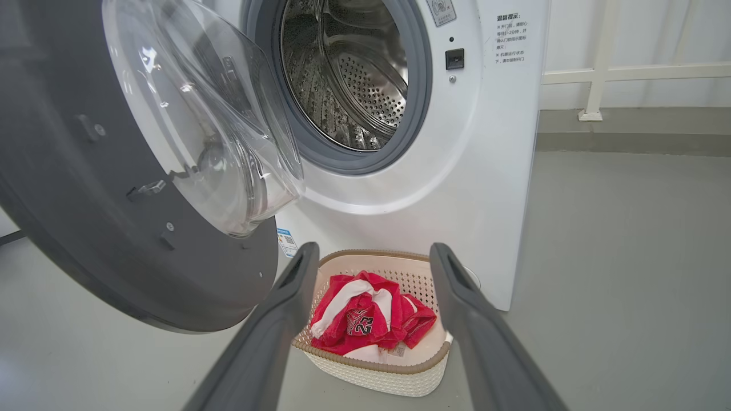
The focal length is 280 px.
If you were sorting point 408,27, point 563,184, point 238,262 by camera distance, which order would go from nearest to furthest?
point 238,262 → point 408,27 → point 563,184

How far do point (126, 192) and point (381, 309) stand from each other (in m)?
0.399

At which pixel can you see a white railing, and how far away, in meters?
(599, 68), 0.938 meters

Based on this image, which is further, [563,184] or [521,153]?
[563,184]

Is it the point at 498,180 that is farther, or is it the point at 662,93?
the point at 662,93

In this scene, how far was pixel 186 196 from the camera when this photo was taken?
0.759ft

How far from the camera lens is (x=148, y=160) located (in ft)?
0.660

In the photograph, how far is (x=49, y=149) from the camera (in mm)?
142

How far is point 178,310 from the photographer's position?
22.3 centimetres

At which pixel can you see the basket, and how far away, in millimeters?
(377, 371), 412 millimeters

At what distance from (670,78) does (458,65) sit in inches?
43.91

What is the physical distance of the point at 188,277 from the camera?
0.217 m

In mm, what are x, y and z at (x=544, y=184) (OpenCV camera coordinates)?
(587, -148, 907)

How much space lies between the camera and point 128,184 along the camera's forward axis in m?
0.181

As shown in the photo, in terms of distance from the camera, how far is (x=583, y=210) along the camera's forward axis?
775mm

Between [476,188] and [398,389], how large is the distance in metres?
0.341

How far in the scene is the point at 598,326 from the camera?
518 millimetres

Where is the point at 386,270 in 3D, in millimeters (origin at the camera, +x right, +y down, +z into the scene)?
(48, 87, 605)

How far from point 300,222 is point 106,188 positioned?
1.709ft
